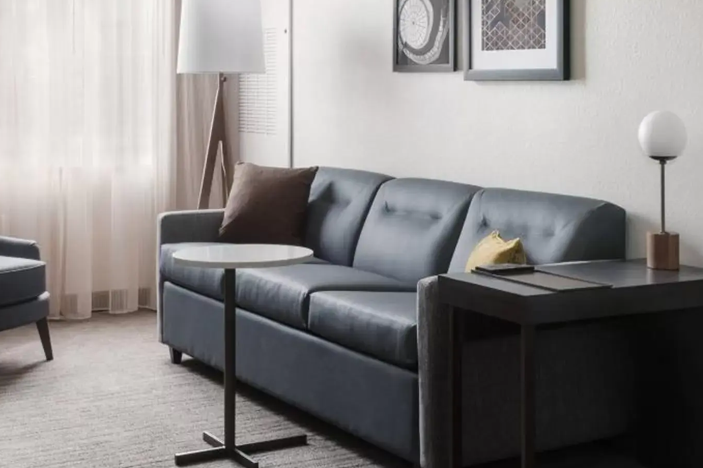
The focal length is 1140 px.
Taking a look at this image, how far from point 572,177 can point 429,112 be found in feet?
3.01

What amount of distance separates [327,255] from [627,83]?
1556mm

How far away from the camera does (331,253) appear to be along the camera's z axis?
4889 mm

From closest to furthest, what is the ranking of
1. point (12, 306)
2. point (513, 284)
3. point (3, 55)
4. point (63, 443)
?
point (513, 284), point (63, 443), point (12, 306), point (3, 55)

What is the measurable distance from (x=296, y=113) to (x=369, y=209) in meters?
1.21

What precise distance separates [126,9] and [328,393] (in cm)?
302

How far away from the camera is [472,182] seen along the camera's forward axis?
4660mm

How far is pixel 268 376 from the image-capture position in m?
4.25

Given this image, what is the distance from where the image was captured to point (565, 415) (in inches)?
142

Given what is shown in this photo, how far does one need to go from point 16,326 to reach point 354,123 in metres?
1.82

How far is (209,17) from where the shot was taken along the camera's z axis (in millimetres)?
5299

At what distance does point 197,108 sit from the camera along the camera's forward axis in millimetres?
6309

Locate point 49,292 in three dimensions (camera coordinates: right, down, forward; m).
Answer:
(-1.60, 0.31, 5.96)

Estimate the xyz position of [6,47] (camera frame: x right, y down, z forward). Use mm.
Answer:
(-1780, -963, 5714)

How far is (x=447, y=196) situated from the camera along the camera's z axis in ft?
14.6

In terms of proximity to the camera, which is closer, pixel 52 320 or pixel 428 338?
pixel 428 338

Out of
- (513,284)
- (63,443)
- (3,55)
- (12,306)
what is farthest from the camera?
(3,55)

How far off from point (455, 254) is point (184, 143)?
2.51 m

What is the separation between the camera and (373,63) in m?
5.25

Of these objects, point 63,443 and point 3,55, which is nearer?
point 63,443

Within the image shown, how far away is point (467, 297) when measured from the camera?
3.28m

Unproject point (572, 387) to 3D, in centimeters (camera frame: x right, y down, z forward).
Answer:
(68, 47, 362)
